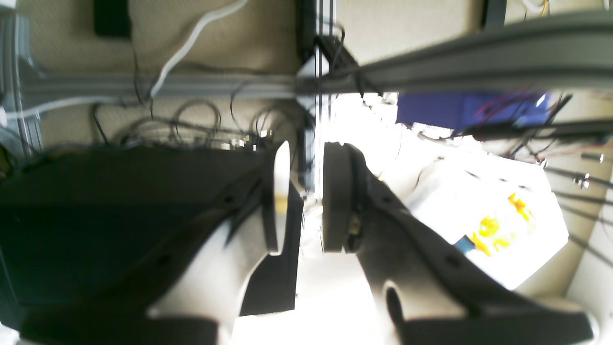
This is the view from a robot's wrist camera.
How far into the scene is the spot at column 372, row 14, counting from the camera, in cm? about 90.7 cm
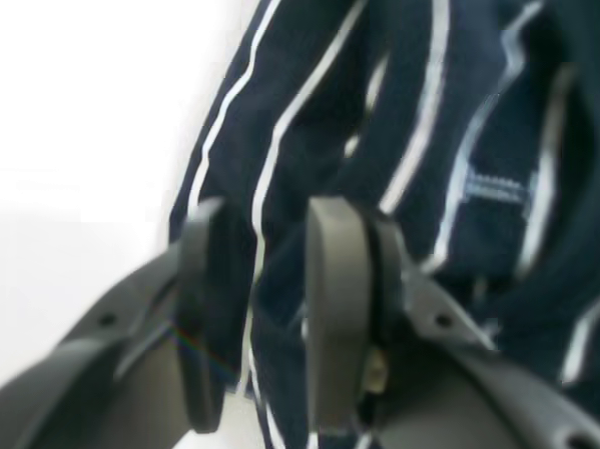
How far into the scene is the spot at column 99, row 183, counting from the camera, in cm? about 20.3 cm
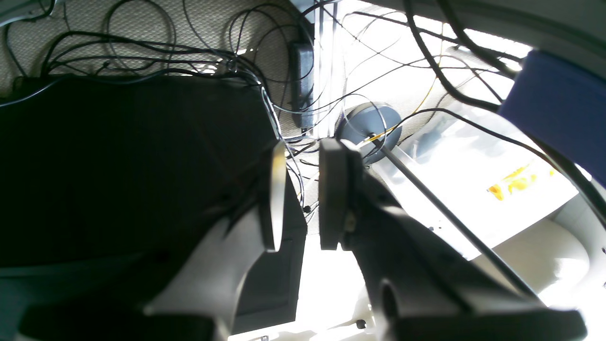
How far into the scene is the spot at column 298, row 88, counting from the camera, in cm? about 62.7 cm
